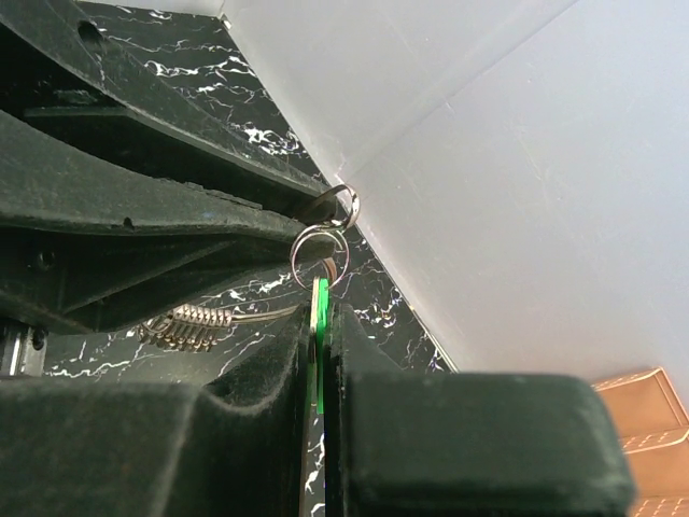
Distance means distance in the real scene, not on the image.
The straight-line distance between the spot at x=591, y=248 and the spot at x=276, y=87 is 577 millimeters.
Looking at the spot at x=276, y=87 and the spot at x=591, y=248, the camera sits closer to the spot at x=591, y=248.
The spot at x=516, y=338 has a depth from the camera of 691 millimeters.
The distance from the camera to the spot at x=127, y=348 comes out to 417 millimeters.
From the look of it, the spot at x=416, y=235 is 723 millimeters from the camera.
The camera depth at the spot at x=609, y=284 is 592 millimeters.
